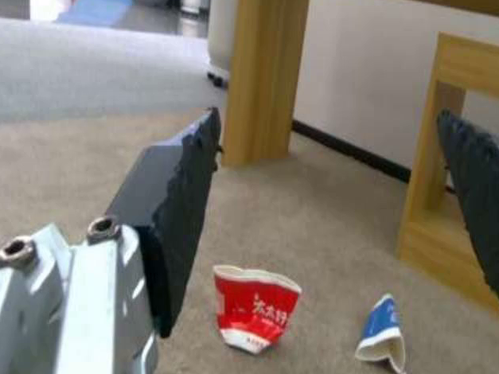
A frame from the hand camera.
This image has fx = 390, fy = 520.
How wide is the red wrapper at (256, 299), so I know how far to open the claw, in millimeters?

I'd estimate 132 millimeters.

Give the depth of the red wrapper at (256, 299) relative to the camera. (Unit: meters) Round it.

Estimated at 0.70 meters.

